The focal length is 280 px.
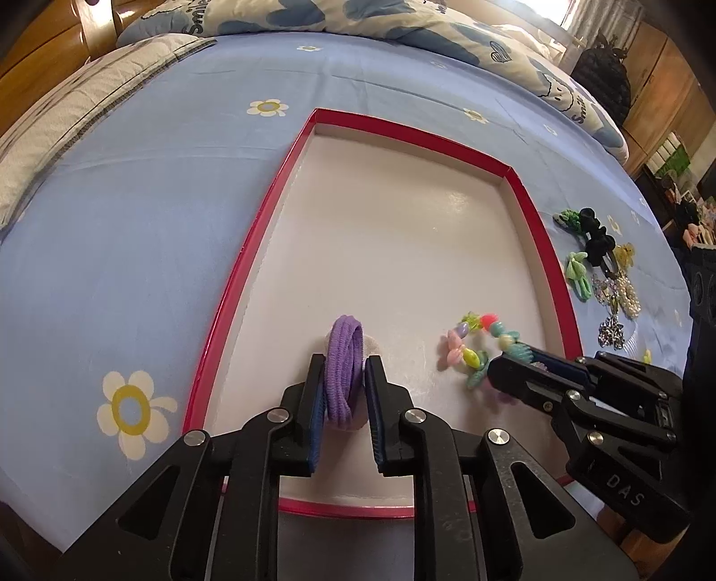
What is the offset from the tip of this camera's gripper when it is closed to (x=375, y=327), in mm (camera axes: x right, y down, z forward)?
(16, -18, 16)

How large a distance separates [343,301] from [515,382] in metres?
0.101

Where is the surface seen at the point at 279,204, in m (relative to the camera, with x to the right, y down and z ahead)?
(-0.043, -0.059, 0.169)

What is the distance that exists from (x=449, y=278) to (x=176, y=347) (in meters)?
0.167

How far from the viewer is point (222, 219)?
164mm

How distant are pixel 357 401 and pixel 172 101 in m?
0.396

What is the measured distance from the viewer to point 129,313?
0.399 ft

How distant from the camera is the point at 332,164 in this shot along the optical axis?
20.9cm

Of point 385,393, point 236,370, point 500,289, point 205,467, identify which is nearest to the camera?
point 205,467

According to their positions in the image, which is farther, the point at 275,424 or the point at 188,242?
the point at 188,242

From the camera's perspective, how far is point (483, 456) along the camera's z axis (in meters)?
0.063

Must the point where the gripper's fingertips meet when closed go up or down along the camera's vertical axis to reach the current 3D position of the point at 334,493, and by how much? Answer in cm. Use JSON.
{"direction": "down", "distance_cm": 5.4}

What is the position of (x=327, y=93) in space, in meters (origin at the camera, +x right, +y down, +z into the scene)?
(-0.022, -0.254, 0.280)

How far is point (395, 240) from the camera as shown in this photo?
0.589 feet

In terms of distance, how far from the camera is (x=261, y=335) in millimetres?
132

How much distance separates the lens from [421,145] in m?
0.236

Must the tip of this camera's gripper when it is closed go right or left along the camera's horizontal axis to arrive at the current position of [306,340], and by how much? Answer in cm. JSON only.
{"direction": "left", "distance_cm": 1.9}

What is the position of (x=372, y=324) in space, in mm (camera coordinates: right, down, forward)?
(15, 15, 147)

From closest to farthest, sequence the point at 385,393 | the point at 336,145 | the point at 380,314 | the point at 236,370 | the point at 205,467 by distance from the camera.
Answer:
the point at 205,467 < the point at 385,393 < the point at 236,370 < the point at 380,314 < the point at 336,145

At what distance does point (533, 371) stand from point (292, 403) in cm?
10.7

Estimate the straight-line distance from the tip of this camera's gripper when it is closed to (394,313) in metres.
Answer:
0.043

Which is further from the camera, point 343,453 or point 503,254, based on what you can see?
point 503,254

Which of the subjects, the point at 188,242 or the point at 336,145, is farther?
the point at 336,145

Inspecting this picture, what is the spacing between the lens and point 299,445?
0.235 ft

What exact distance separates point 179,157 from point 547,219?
380 millimetres

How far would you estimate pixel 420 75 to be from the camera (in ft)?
1.278

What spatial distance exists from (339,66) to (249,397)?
0.482m
